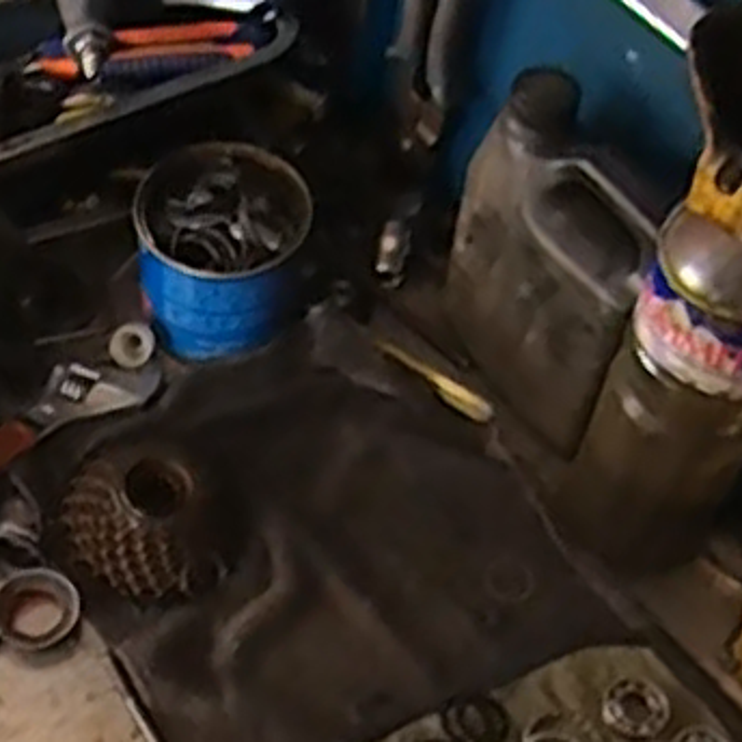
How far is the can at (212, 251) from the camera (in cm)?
72.5
